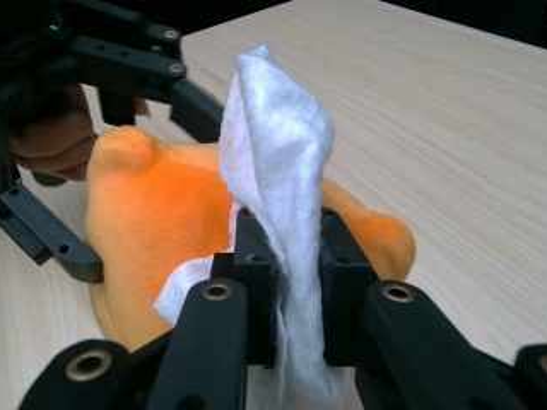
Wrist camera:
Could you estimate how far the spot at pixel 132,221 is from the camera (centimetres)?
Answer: 13.2
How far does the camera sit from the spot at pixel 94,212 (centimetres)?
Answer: 13.6
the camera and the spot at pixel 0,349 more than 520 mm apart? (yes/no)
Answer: no
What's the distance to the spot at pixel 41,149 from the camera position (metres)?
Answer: 0.181
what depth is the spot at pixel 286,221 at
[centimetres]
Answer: 8.5
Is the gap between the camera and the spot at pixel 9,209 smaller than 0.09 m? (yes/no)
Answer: no
